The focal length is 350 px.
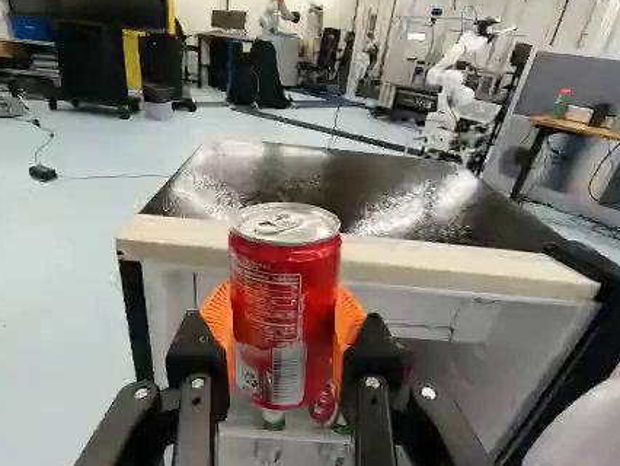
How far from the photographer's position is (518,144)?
3.10 metres

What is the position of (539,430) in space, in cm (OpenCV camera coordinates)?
(26.0, 22.5, 40.5)

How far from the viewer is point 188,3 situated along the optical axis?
607.2 centimetres

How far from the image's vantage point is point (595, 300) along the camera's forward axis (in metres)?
0.34

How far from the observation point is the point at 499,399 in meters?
0.44

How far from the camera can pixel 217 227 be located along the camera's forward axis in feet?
1.06

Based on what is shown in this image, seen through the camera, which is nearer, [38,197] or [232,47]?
[38,197]

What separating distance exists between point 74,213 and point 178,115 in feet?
10.68

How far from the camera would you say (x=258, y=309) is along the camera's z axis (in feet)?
0.52

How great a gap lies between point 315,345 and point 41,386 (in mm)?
1180

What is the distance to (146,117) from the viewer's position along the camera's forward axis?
4413 millimetres

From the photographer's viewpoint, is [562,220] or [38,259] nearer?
[38,259]

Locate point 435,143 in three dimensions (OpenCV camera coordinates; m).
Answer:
(0.987, -0.703, 2.837)

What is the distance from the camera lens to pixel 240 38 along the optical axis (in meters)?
5.98

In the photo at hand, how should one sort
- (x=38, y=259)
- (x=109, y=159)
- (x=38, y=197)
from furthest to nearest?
(x=109, y=159), (x=38, y=197), (x=38, y=259)

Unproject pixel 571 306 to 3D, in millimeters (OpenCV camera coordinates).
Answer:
(252, 72, 350)

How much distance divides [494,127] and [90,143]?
3608mm

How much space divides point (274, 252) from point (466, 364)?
0.47 meters

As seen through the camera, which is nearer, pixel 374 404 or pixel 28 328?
pixel 374 404

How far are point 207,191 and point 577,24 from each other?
8.21 meters

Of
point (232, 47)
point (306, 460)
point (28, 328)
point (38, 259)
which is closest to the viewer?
point (306, 460)

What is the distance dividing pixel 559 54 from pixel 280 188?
323.0cm

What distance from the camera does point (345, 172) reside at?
0.53 metres
